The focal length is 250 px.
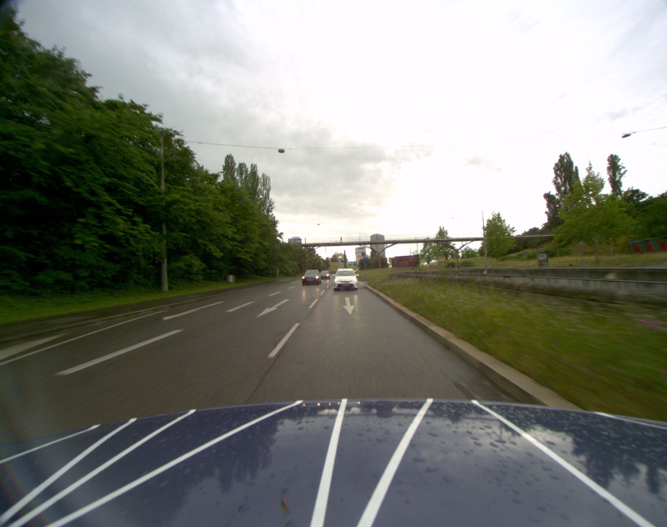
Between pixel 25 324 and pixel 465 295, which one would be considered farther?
pixel 25 324

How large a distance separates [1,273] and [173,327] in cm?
982

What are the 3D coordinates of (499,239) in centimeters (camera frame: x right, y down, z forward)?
(3379, -491, 4977)

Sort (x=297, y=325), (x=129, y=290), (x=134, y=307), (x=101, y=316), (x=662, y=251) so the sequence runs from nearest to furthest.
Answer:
(x=297, y=325) → (x=101, y=316) → (x=134, y=307) → (x=129, y=290) → (x=662, y=251)

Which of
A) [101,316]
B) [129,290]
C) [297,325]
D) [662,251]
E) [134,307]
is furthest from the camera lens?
[662,251]

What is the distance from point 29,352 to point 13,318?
5.39 m

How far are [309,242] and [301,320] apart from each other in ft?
187

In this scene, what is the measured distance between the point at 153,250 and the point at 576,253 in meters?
70.7

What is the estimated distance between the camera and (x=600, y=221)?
93.6ft

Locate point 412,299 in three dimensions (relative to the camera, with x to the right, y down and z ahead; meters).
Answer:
(2.97, 1.33, 9.24)

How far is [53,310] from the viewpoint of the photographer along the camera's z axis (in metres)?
11.6

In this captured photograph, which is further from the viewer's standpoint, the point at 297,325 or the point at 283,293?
the point at 283,293

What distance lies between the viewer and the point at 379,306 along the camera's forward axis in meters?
10.2

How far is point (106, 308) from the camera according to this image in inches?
461

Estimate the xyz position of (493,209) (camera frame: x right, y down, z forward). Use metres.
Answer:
(32.59, -10.83, 50.13)

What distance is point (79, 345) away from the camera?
6538 millimetres

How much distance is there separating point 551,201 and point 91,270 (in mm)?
89579

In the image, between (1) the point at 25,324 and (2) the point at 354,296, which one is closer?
(1) the point at 25,324

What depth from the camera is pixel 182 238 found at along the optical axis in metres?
20.5

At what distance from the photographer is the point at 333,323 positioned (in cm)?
788

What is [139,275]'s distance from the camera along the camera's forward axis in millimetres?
17694

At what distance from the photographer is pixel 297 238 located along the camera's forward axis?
65249mm

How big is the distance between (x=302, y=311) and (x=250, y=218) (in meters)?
22.3
